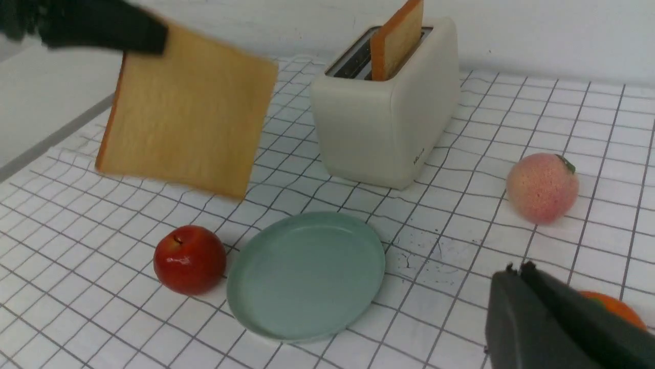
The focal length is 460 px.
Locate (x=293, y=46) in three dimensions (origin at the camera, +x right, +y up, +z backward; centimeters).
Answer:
(-10.1, 33.7, -106.8)

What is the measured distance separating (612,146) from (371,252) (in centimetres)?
35.2

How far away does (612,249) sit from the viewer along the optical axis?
497 mm

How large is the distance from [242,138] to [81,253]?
1.377 ft

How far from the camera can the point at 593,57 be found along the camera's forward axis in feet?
2.39

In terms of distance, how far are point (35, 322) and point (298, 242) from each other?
342mm

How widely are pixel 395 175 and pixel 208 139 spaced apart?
27.6 centimetres

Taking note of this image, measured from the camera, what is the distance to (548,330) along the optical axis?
86 millimetres

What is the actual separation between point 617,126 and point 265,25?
2.496 feet

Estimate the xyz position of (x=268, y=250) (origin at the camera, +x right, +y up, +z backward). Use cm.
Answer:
(-8.7, -7.2, -58.6)

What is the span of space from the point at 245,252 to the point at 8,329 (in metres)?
0.32

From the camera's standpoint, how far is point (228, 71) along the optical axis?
0.38 meters

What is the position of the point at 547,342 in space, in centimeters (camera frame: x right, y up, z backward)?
(3.8, -2.7, -8.3)

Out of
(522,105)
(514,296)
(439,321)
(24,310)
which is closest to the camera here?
(514,296)

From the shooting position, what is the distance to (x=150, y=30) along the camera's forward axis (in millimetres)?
337

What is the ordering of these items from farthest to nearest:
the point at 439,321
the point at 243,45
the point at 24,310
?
the point at 243,45 → the point at 24,310 → the point at 439,321

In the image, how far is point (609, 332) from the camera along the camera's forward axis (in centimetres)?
8.4

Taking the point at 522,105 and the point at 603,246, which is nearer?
the point at 603,246

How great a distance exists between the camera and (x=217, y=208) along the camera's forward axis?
2.230 feet

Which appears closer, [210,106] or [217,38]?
[210,106]

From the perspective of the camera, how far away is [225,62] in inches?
14.81

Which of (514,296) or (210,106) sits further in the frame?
(210,106)

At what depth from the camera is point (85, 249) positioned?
673mm
